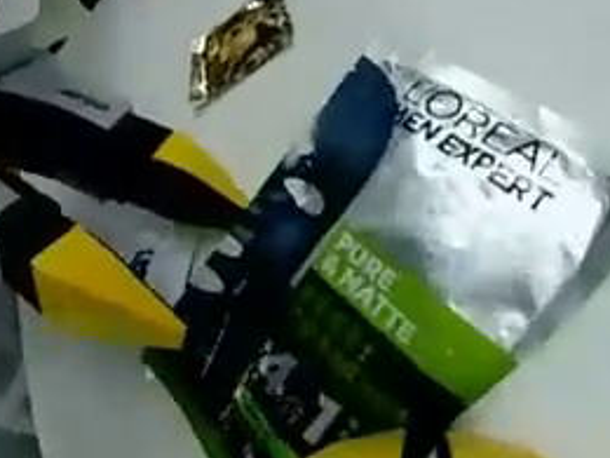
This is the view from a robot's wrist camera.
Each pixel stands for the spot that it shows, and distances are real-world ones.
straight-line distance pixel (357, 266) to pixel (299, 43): 0.118 m
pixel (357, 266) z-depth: 0.146 m
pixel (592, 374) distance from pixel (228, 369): 0.116 m
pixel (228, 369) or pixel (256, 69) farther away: pixel (256, 69)
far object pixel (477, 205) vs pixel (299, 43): pixel (299, 43)
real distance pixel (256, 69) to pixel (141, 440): 0.170 m
